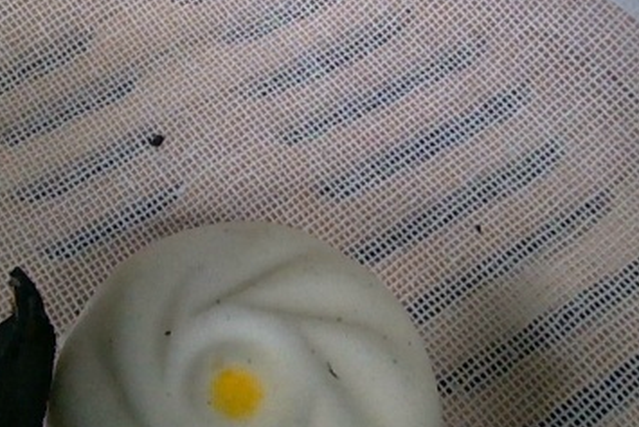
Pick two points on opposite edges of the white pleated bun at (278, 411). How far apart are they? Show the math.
Actual span ~ 5.2 cm
Edge pixels: (49, 411), (440, 411)
Span in the image = 440 - 49 = 391 px
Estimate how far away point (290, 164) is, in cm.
13.9
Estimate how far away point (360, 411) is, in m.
0.089
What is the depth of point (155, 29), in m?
0.147
